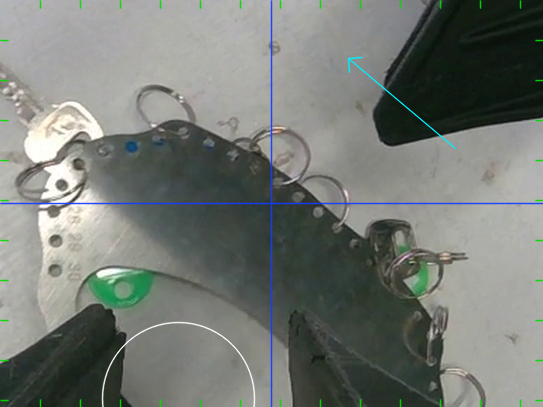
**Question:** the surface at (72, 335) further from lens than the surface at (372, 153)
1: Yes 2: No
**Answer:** 2

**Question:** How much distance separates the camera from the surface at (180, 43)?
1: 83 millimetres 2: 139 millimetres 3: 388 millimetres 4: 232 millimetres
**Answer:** 4

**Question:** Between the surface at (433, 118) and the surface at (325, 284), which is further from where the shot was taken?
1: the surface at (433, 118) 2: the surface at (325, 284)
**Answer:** 2

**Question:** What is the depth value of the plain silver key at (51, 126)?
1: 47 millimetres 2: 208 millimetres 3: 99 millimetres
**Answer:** 2

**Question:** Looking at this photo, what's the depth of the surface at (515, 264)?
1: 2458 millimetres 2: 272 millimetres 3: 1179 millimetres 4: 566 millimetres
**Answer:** 2

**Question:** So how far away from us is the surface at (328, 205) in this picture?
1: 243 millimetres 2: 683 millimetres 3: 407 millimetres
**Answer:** 1

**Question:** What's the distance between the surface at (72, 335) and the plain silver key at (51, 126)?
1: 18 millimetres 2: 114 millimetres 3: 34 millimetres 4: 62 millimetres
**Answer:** 2

